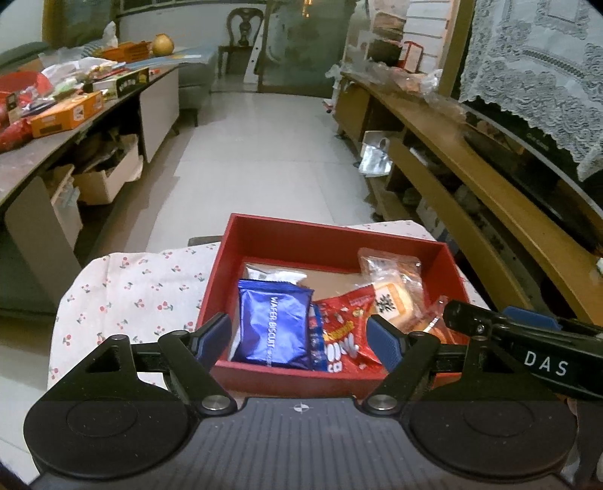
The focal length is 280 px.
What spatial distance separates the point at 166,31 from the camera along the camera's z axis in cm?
231.8

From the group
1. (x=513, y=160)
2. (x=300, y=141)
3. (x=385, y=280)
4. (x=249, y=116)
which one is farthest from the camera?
(x=249, y=116)

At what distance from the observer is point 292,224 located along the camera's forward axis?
33.3 centimetres

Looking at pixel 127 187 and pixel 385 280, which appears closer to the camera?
pixel 385 280

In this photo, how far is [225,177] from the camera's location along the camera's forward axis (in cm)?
105.6

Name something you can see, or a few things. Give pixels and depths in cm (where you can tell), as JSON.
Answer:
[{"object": "crinkled red packet", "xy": [343, 332], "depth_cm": 26.6}, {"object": "cherry-print cloth", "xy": [124, 294], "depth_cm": 29.2}, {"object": "pale packet", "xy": [271, 273], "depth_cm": 33.0}, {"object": "red box", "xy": [332, 241], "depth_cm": 34.9}, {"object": "cluttered table", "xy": [45, 158]}, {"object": "glossy blue wafer biscuit pack", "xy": [273, 328], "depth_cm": 26.1}]

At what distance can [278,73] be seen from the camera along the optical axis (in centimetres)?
221.8

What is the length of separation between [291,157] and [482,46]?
94.4cm

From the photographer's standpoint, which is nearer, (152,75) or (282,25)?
(152,75)

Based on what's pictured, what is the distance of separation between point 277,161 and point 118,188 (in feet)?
2.34

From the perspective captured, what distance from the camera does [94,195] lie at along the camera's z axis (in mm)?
595

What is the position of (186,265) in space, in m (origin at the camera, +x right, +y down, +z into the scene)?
(-0.149, 0.013, 0.343)

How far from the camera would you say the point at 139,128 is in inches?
30.03

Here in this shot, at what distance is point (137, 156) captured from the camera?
77.9 cm

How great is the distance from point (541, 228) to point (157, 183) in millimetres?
1171

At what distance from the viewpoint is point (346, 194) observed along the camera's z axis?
107.4 centimetres

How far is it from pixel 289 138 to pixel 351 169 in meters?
0.42

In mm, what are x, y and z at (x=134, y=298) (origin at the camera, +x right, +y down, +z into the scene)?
(-200, 52, 291)
